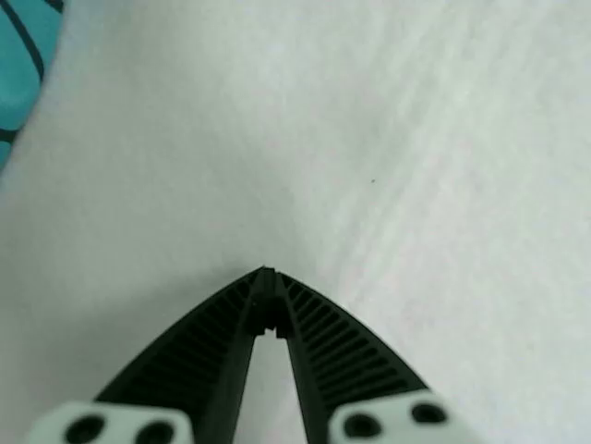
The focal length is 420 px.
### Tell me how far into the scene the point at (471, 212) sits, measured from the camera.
12.5 centimeters.

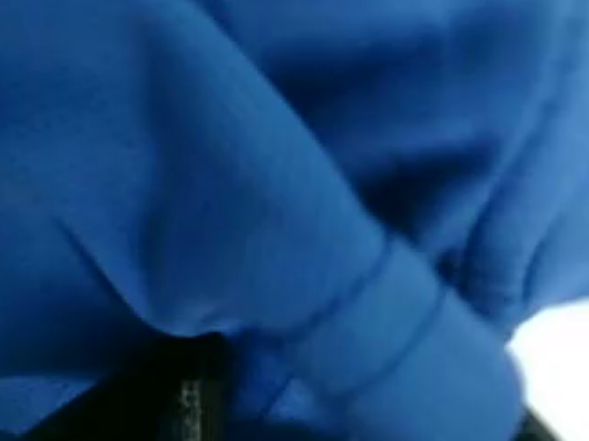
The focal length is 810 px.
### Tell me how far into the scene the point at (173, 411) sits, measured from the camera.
11.2 centimeters.

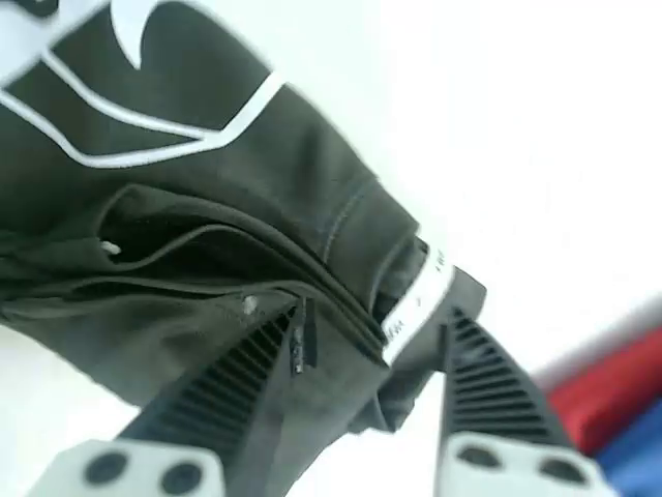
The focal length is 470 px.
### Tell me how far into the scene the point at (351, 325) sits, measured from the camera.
14.8 centimeters.

